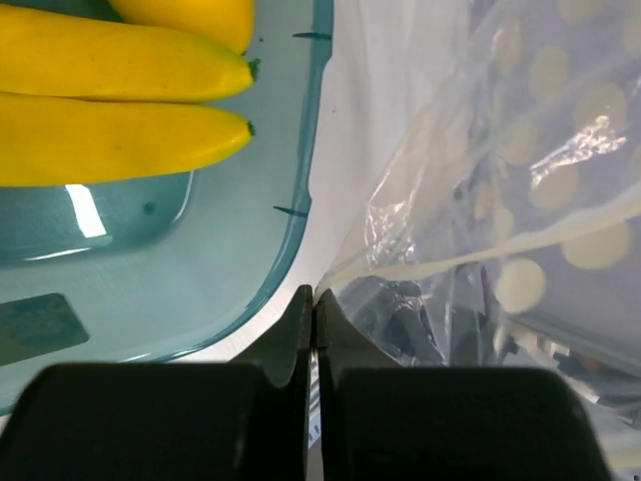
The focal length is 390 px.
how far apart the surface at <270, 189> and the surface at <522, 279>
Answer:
approx. 24.5 cm
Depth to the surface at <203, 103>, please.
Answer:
approx. 18.9 cm
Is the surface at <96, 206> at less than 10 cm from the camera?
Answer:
no
